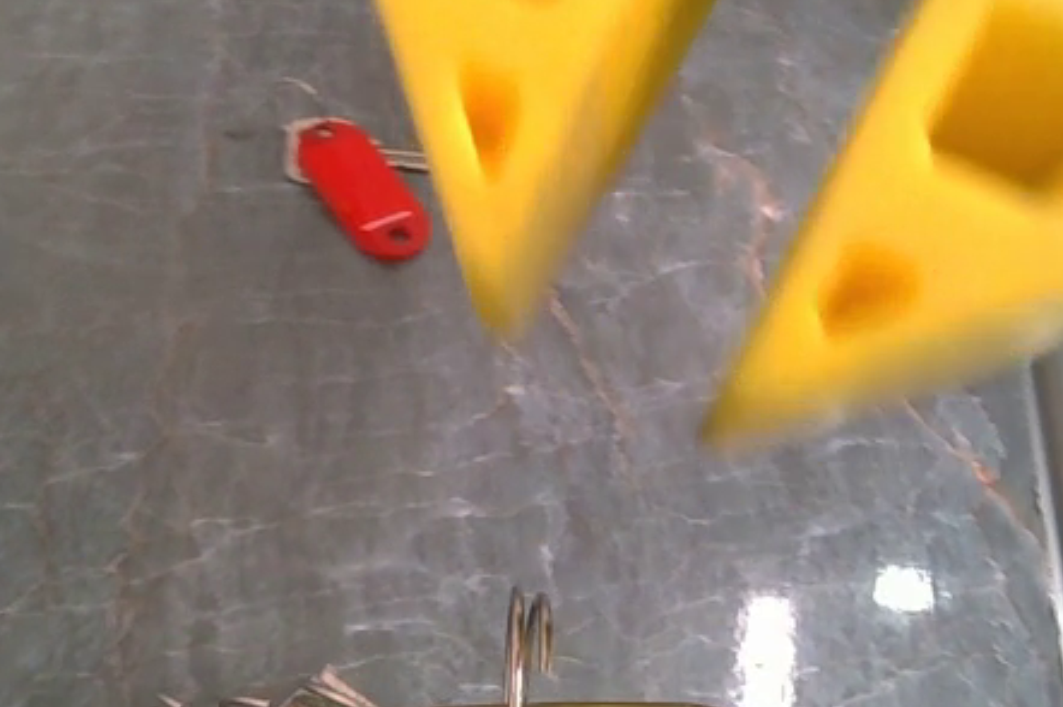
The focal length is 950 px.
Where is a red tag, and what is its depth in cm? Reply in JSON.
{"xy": [357, 183], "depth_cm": 25.2}
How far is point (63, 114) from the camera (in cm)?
25.7
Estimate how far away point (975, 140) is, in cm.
6.8
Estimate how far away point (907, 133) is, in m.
0.061
